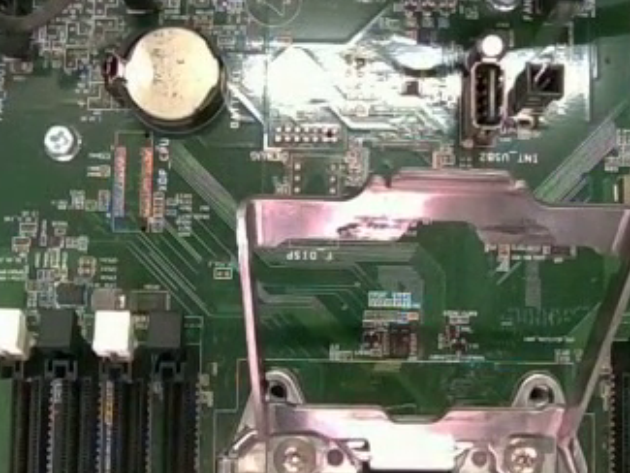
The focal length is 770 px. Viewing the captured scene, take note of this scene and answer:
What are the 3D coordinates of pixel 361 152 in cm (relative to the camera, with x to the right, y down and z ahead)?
(1.0, -1.8, 16.8)

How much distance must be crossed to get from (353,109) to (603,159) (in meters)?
0.056

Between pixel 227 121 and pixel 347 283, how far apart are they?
0.044 meters

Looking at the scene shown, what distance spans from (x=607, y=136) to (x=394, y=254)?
5.4cm

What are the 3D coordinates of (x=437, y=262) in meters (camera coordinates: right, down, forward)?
(0.026, 0.006, 0.165)

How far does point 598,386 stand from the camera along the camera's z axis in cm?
16.0

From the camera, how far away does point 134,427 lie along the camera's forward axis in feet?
0.524

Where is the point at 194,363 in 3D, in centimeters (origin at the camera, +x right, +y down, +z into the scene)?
(-2.5, 2.7, 16.3)

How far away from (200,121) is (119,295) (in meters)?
0.041

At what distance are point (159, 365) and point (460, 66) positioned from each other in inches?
3.56

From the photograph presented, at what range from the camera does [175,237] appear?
0.549 feet

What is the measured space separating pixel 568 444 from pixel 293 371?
0.198 feet

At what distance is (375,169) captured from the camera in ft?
0.550

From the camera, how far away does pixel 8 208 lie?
16.9cm

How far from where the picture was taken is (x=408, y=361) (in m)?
0.163

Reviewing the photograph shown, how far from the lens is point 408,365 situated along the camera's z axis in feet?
0.533

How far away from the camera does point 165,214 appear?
0.551 feet

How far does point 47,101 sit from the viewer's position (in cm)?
17.2
